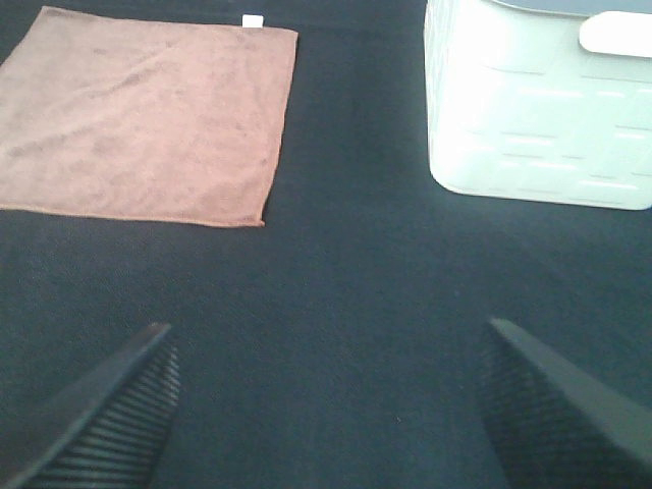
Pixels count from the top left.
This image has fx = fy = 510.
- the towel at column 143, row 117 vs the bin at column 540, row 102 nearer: bin
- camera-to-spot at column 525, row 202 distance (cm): 46
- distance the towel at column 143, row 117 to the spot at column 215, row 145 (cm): 9
